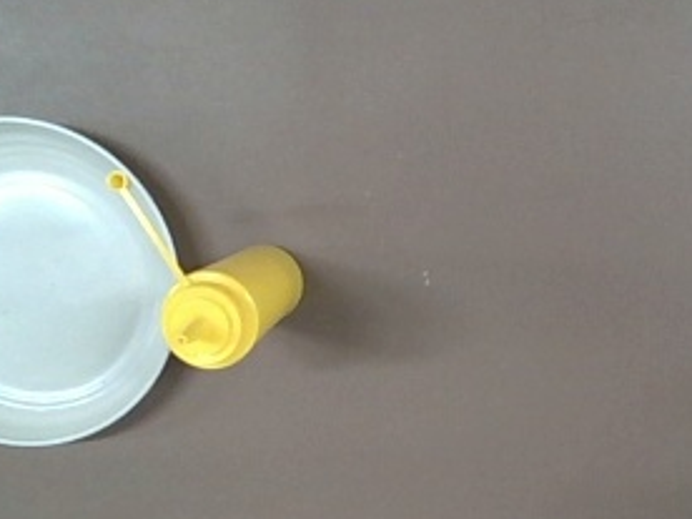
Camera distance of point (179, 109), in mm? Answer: ~606 mm
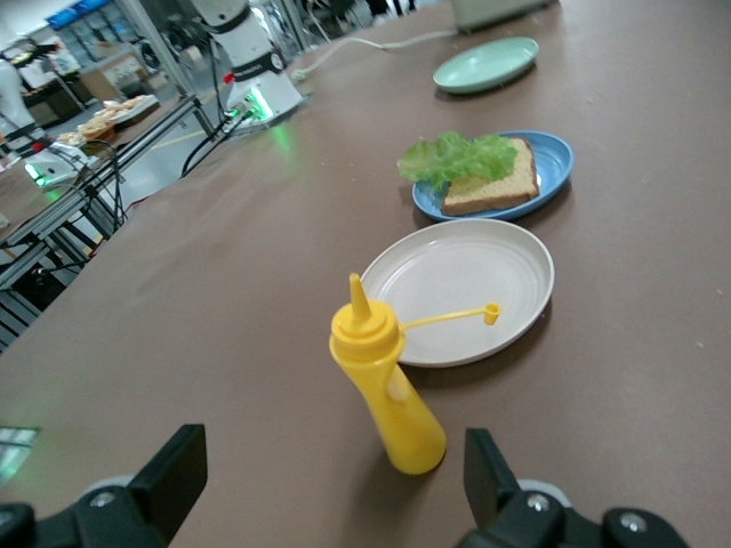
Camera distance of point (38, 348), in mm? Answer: ~686 mm
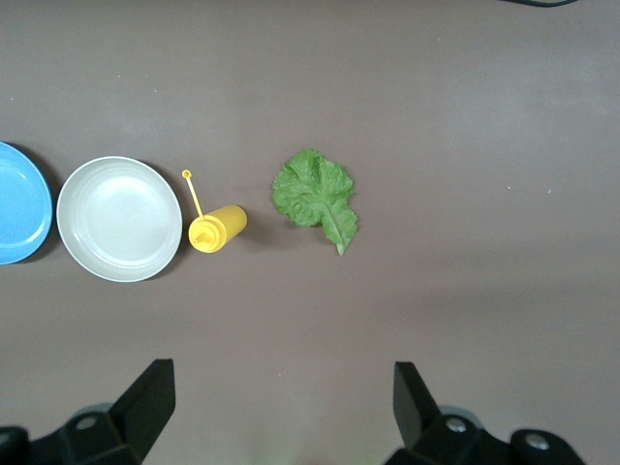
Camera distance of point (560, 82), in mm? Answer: ~555 mm
